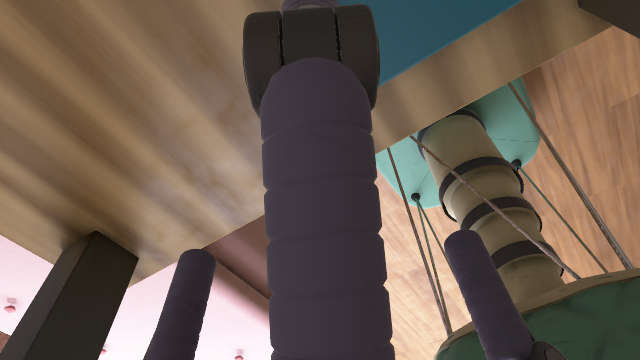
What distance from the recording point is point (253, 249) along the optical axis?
40.34 inches

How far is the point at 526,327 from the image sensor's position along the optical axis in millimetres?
119

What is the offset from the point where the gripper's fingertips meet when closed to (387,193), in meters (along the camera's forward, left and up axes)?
(1.304, -0.245, -0.046)

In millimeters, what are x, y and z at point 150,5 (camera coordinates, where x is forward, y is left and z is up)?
(240, 103, 106)

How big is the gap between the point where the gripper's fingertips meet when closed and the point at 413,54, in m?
0.13

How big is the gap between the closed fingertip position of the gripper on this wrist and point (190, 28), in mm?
174

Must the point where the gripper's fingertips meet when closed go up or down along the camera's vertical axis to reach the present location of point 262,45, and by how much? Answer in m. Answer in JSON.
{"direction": "up", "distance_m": 0.019}

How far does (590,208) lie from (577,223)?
1.21 metres

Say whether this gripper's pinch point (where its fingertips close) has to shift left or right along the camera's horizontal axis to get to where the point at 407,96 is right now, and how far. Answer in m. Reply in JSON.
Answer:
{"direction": "right", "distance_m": 0.062}

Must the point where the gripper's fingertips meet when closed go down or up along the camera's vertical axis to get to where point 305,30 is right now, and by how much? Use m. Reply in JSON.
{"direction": "up", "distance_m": 0.021}

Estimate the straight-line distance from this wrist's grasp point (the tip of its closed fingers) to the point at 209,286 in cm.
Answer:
5.4

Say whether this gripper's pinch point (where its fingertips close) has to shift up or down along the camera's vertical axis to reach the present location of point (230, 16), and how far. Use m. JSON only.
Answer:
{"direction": "up", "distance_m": 0.105}

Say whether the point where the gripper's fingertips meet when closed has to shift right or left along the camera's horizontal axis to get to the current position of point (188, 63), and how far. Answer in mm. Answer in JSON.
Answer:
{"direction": "left", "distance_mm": 90}

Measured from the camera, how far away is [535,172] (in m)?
1.40

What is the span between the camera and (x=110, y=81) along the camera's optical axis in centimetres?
26.9

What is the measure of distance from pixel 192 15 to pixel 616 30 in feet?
4.18

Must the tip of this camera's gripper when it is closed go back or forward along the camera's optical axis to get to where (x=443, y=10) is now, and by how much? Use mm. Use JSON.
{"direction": "forward", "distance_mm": 78}

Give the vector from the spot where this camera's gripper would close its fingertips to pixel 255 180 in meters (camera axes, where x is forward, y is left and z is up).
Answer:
(0.195, 0.055, 0.003)

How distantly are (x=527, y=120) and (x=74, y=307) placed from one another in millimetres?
1062

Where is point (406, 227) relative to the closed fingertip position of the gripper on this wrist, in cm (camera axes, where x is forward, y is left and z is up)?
(141.9, -34.0, -18.4)
